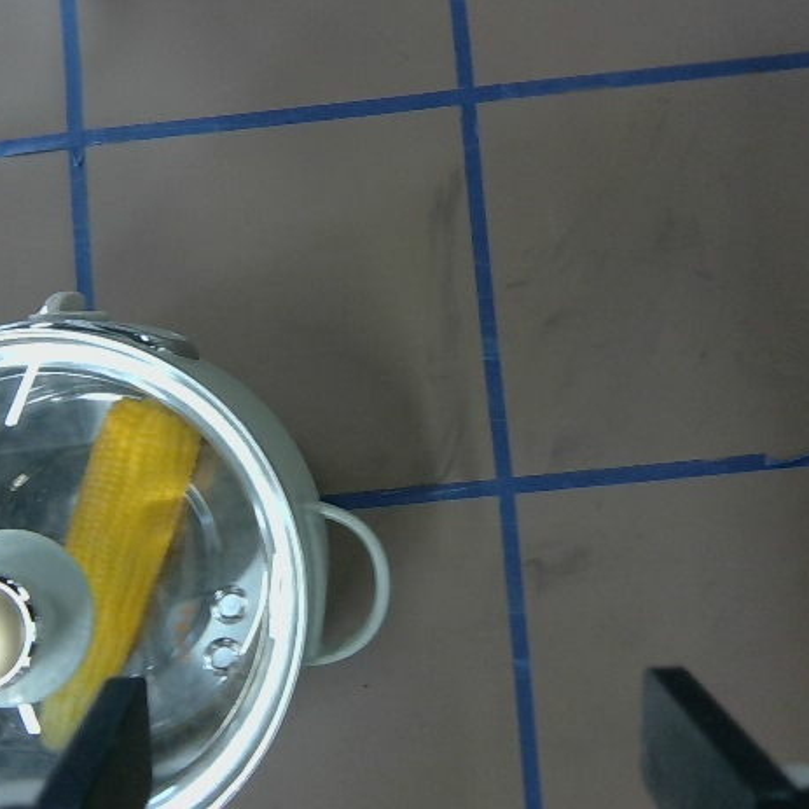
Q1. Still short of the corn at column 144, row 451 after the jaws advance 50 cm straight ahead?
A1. No.

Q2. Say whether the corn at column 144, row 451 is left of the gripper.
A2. Yes.

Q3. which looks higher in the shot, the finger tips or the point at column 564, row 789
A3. The finger tips.

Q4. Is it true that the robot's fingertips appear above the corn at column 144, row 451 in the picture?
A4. No.

